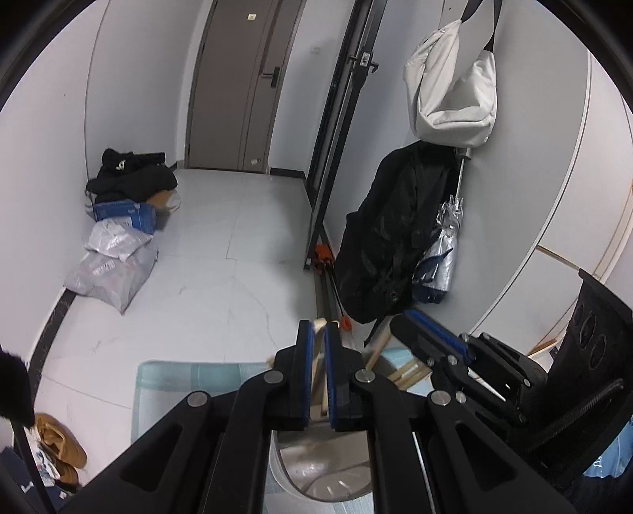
Roughly how far is the spot at 160,133 from the pale tiled floor at 221,284 in the actual scene? If something is missing from the image, reply "absent". Approximately 1.51 m.
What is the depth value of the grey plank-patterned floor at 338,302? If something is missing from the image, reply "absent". absent
At which pixel can you see a grey-brown door, and how far away, in m? If something is missing from the image, reply "absent". 237,79, 1.62 m
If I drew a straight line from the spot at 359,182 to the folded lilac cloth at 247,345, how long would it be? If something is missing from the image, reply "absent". absent
